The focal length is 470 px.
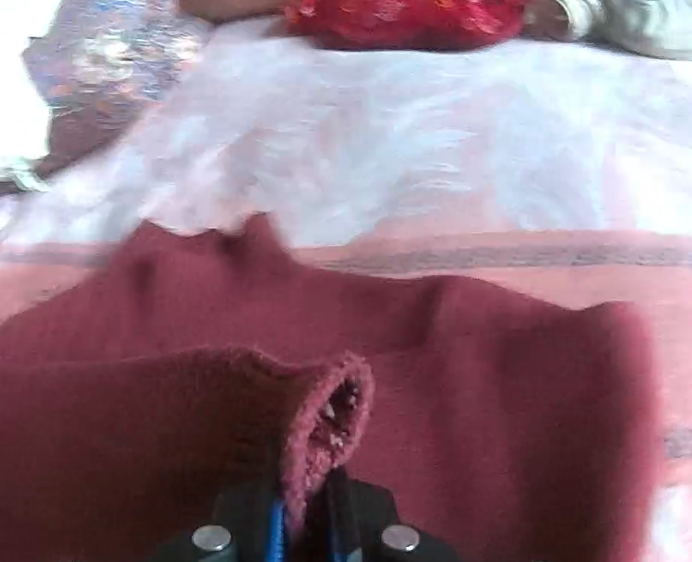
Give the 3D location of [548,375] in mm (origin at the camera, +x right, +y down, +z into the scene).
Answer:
(86, 37, 180)

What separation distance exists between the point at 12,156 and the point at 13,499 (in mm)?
347

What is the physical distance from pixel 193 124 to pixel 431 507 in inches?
17.23

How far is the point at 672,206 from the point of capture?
24.1 centimetres

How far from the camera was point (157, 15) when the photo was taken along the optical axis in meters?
0.443

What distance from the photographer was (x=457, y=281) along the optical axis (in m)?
0.222

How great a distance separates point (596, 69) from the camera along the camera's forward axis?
35.0 centimetres

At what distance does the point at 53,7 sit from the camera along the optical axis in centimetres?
38.1

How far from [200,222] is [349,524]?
0.305m

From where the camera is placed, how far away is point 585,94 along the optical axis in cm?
32.8

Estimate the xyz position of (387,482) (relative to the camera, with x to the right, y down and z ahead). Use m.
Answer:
(0.018, 0.083, 0.179)

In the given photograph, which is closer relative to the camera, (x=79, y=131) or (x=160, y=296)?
(x=160, y=296)

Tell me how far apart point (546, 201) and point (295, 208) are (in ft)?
0.556

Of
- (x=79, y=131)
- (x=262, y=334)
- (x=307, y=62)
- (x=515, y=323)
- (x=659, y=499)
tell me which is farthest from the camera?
(x=307, y=62)

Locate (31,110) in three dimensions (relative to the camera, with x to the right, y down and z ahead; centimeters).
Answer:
(-30.0, -18.0, 35.7)

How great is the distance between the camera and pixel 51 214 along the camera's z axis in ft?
1.426

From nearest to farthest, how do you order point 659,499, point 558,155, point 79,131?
point 659,499 < point 558,155 < point 79,131

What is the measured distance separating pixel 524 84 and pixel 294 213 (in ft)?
0.751

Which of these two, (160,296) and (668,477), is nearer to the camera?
(668,477)

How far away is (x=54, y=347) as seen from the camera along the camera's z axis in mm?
289

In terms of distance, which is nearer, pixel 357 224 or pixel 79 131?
pixel 357 224

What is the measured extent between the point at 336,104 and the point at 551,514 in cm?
36.7

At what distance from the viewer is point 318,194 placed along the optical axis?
32.7 cm
